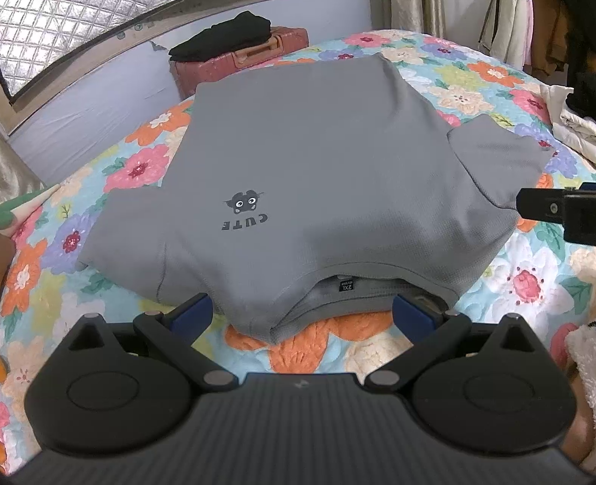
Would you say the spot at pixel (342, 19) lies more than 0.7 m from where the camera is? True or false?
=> true
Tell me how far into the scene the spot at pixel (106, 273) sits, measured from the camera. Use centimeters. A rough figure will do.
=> Roughly 35 cm.
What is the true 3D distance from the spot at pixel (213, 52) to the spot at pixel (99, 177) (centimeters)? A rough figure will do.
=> Just about 47 cm.
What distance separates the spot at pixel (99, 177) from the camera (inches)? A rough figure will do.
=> 20 in or so.
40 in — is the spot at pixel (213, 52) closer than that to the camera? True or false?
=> true
